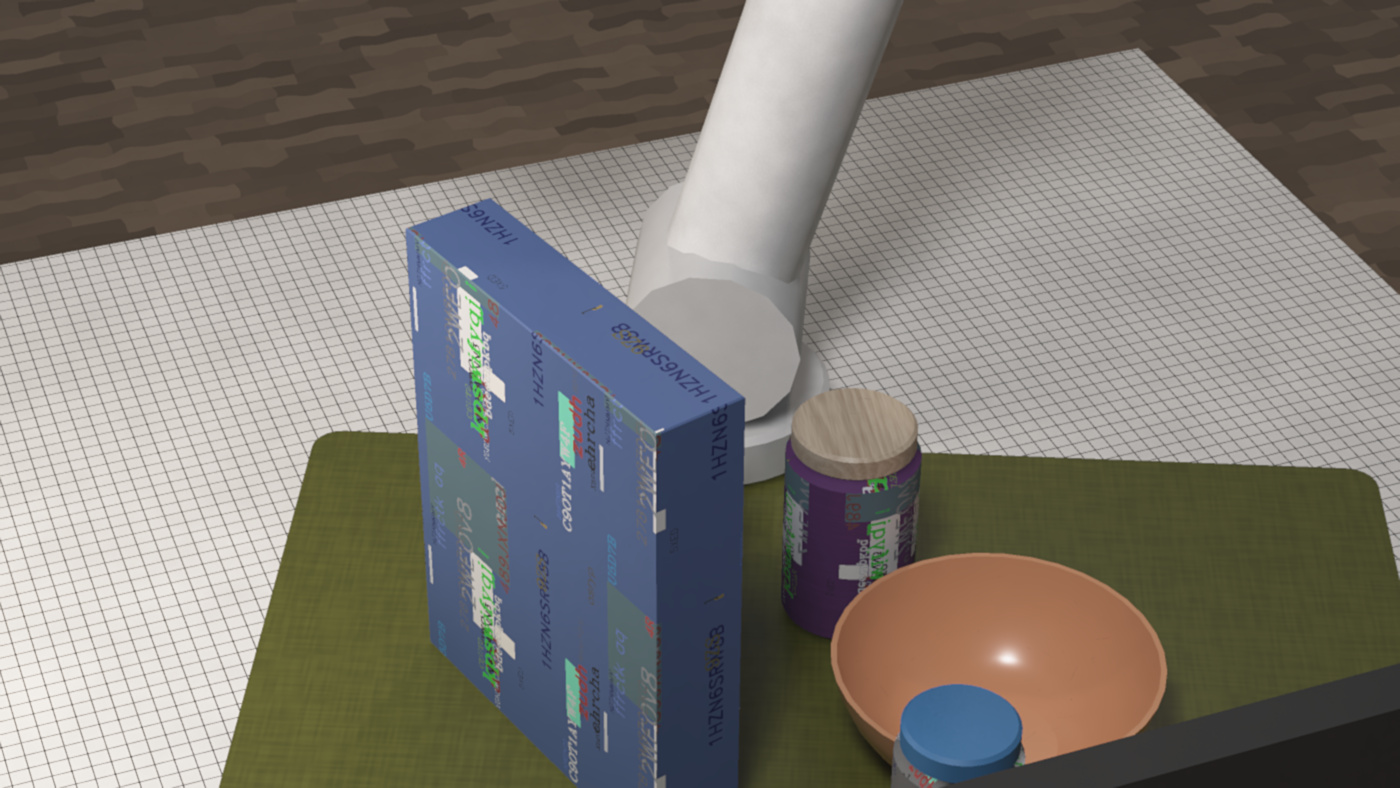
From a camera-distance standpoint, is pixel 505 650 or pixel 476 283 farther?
pixel 505 650

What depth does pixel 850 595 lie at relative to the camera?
62.17 inches

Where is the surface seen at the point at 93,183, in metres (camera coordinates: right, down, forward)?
(-0.764, -0.265, 3.656)

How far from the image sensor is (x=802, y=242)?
166.5cm

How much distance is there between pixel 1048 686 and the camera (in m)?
1.562

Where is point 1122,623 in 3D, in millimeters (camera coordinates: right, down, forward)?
(224, 122, 1539)

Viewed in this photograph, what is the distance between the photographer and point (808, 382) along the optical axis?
1748 mm

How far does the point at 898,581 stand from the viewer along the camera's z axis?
1557 millimetres

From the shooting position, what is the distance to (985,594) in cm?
157.4

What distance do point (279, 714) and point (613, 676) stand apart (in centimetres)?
22.4

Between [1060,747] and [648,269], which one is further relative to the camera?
[648,269]

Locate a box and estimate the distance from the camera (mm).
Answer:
(576, 508), 1397 mm

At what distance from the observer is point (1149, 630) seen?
151.8 cm

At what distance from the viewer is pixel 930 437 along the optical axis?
176.3cm

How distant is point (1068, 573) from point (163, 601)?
0.505 metres

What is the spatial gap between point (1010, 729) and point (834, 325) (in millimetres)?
536

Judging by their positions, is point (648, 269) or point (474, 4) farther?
point (474, 4)

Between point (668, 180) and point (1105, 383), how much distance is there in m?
0.365
